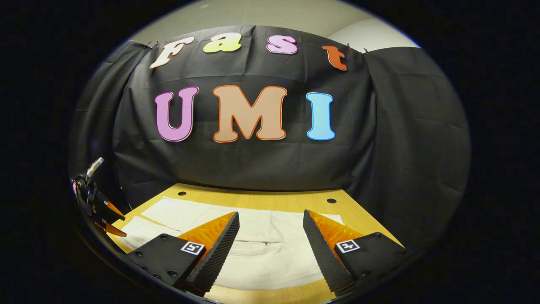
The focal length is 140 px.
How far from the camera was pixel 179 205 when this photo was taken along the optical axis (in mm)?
473

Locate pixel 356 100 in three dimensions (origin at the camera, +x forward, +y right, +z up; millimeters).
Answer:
(602, 499, 364)

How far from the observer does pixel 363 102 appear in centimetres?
60.2

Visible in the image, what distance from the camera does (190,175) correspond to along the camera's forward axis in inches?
24.52

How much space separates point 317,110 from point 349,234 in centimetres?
63.7

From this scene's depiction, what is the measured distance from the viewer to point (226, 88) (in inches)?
19.88

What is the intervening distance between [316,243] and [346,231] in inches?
1.15

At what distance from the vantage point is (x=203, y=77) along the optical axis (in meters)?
0.474

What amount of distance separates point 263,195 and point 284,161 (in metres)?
0.234

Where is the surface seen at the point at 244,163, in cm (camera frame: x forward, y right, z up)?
(63.6, -12.3, -4.3)

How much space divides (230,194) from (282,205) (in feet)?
0.921

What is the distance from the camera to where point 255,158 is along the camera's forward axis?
2.080ft

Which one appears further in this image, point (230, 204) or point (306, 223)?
point (230, 204)

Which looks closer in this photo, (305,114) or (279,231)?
(279,231)

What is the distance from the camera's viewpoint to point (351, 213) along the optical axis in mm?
483

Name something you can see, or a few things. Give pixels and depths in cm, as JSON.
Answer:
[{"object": "black cloth wall", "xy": [252, 164], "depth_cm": 64.1}, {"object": "trousers", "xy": [270, 249], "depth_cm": 31.0}, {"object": "bench", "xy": [257, 201], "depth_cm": 62.3}]

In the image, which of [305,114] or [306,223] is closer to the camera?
[306,223]

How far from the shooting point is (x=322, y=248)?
7.5cm
